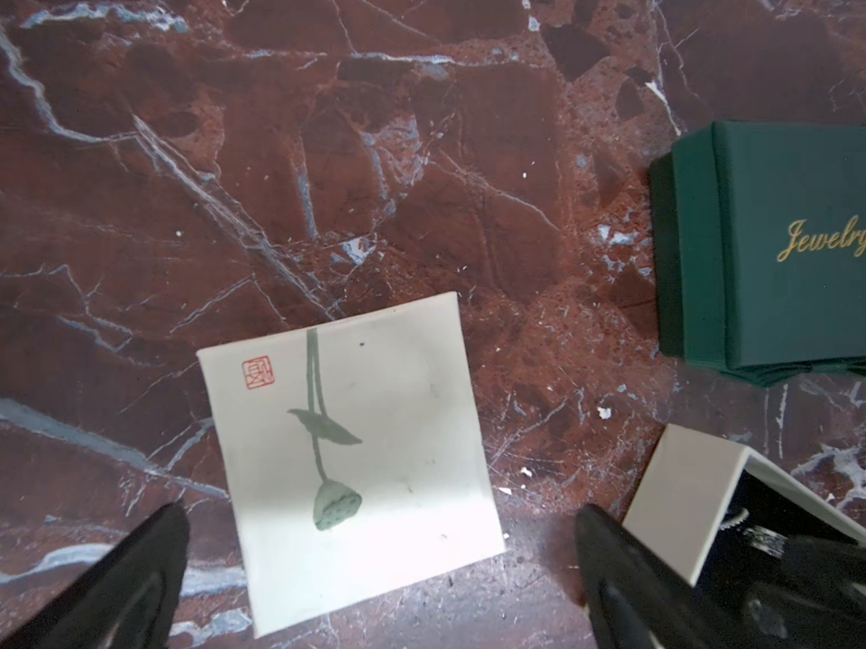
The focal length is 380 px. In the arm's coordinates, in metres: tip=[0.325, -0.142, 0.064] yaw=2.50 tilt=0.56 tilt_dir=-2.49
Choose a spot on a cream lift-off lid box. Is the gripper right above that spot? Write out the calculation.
Cream lift-off lid box: at (347, 414)
Going straight down, the gripper lands at: (368, 479)
Offset right in the image ≈ -0.007 m
Offset up in the image ≈ 0.020 m
Image right, in the arm's axes = (cos(yaw), sin(yaw)) = (cos(2.50), sin(2.50)) = (-0.801, 0.598)
Image up, in the arm's axes = (-sin(yaw), cos(yaw)) = (-0.598, -0.801)
Move = offset right × image right + offset up × image up = -0.007 × (-0.801, 0.598) + 0.020 × (-0.598, -0.801) = (-0.006, -0.020) m
Goal = tip + move = (0.325, -0.142) + (-0.006, -0.020) = (0.319, -0.162) m
Length of the move = √((-0.006)² + (-0.020)²) = 0.021 m
Lined up (within 0.02 m)? 0.021 ≥ 0.02, so no
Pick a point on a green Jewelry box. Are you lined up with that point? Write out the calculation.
Green Jewelry box: at (779, 203)
Going straight down, the gripper lands at: (368, 479)
Offset right in the image ≈ 0.149 m
Offset up in the image ≈ 0.089 m
Image right, in the arm's axes = (cos(yaw), sin(yaw)) = (cos(2.50), sin(2.50)) = (-0.801, 0.598)
Image up, in the arm's axes = (-sin(yaw), cos(yaw)) = (-0.598, -0.801)
Move = offset right × image right + offset up × image up = 0.149 × (-0.801, 0.598) + 0.089 × (-0.598, -0.801) = (-0.173, 0.018) m
Goal = tip + move = (0.325, -0.142) + (-0.173, 0.018) = (0.152, -0.124) m
Length of the move = √((-0.173)² + 0.018²) = 0.174 m
Lined up (within 0.02 m)? 0.174 ≥ 0.02, so no
